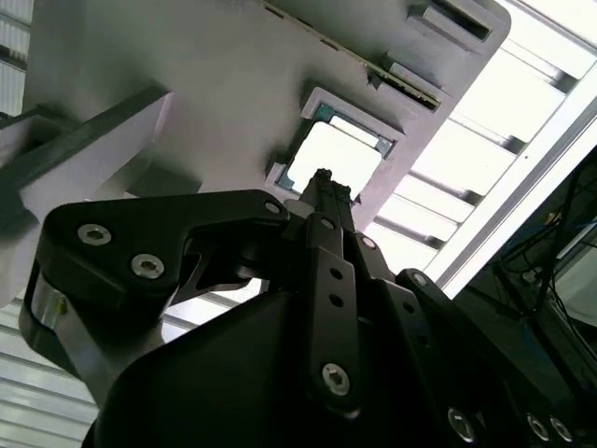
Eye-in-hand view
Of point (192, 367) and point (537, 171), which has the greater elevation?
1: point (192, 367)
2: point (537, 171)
1

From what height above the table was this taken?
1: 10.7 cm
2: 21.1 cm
2

